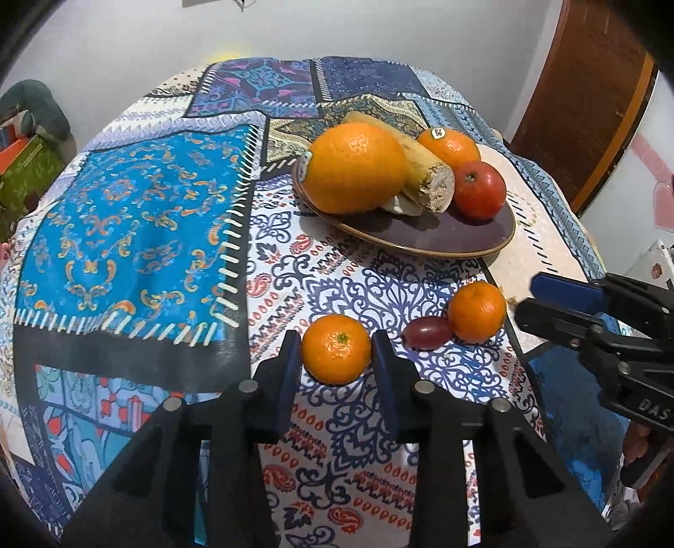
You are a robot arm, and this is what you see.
At what distance from the camera does the surface at column 339, row 426 appear? In mm, please. Answer in JSON. Answer: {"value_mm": 110}
The surface at column 443, row 305 and the small orange at column 337, row 349: which is further from the camera? Answer in JSON. Answer: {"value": "surface at column 443, row 305"}
Judging by depth only, is the surface at column 338, row 394 nearer to the viewer than the surface at column 320, row 118? Answer in JSON. Answer: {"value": true}
Of the two, the surface at column 555, row 219 and the surface at column 416, row 167, which is closest to the camera? Answer in JSON. Answer: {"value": "surface at column 416, row 167"}
